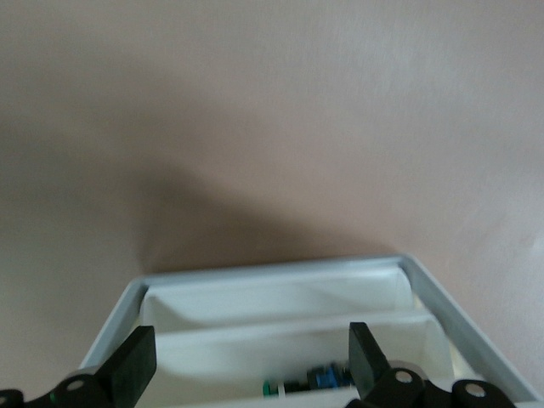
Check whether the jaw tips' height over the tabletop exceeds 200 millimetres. no
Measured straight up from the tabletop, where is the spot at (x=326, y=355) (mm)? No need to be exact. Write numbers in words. ninety-one millimetres
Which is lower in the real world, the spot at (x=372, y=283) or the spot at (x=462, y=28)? the spot at (x=462, y=28)
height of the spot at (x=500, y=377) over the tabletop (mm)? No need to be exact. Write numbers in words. one hundred fifty-four millimetres
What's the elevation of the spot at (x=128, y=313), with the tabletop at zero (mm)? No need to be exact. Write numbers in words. fifty-six millimetres
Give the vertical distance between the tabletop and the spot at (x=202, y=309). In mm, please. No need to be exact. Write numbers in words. twenty-eight millimetres
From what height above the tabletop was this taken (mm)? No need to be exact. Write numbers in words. two hundred ninety millimetres
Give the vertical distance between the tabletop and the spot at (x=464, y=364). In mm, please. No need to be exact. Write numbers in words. one hundred twenty-eight millimetres
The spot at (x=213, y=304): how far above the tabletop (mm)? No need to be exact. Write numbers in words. twenty-seven millimetres
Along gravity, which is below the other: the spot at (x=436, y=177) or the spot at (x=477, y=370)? the spot at (x=436, y=177)
